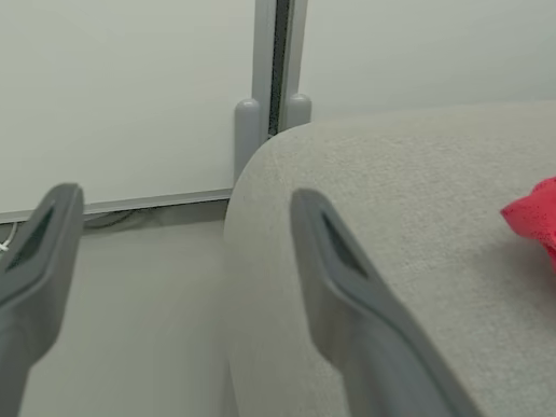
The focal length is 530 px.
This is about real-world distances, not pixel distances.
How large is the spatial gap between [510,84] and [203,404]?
68.9 cm

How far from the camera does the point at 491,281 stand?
32.5 centimetres

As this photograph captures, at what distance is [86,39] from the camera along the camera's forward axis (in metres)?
0.669

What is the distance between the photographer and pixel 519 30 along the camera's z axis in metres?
0.845

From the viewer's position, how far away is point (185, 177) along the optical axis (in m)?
0.847

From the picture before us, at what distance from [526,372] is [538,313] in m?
0.040

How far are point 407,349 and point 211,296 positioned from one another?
73.2cm

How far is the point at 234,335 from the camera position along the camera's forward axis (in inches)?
19.66

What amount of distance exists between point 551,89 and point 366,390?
0.982 meters

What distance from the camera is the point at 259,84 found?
0.785 meters

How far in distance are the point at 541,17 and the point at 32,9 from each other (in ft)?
2.437

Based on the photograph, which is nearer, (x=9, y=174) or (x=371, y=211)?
(x=371, y=211)

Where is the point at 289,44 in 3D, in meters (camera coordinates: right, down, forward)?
(0.015, -0.239, 0.765)

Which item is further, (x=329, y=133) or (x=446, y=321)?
(x=329, y=133)

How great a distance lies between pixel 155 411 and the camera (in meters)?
0.635

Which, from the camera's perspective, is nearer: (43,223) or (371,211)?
(43,223)

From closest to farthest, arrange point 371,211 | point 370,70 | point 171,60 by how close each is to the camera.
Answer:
point 371,211
point 171,60
point 370,70

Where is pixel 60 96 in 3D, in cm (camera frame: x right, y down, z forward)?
(-30.9, -16.0, 70.6)

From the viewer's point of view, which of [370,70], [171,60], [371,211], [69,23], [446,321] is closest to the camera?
[446,321]

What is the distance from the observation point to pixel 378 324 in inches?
3.04

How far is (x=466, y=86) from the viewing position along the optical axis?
88.6 centimetres

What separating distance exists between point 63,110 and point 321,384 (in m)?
0.580

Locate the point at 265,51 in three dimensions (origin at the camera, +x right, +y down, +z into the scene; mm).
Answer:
(-19, -229, 756)
